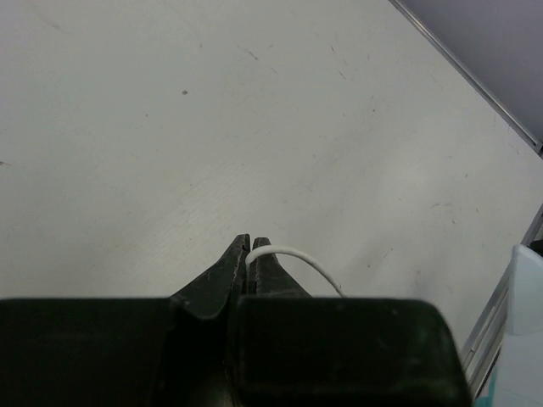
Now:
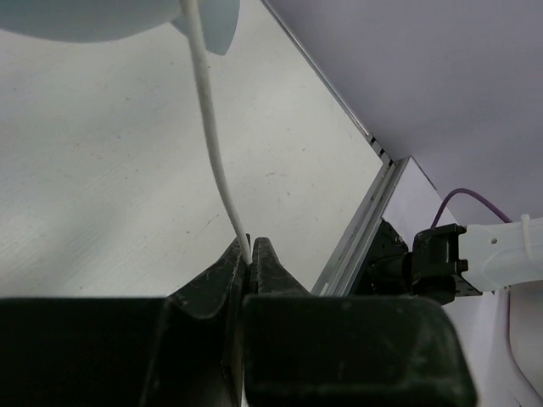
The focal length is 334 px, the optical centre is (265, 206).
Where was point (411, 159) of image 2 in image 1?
out of view
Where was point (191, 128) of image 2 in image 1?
[364, 172]
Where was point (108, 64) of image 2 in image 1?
[298, 129]
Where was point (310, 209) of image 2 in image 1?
[476, 235]
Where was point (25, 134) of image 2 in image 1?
[252, 198]
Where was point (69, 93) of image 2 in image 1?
[275, 160]
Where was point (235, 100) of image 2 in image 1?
[399, 137]
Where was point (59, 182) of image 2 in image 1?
[277, 233]
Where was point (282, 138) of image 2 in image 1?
[445, 167]
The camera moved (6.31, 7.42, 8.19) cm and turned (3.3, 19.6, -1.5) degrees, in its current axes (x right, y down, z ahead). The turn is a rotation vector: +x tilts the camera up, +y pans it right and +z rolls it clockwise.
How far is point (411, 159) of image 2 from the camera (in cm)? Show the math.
In image 1: out of view, so can't triangulate
Estimated depth ≈ 66.8 cm
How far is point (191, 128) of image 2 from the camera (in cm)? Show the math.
In image 1: (364, 172)
Lens distortion: small
Corrected for the turn = (364, 172) rotated by (-3.3, -19.6, 1.5) degrees = (247, 194)
Parallax in y = 194 - 128 = 66 px
Pixels from centre = 194 - 206 = -12 px
Depth = (focal length · move down - pixels from centre · move ahead) / parallax = (334 · 7.42 - (-12) · 8.19) / 66 = (2478.28 - (-98.28)) / 66 = 2576.56 / 66 = 39.0 cm
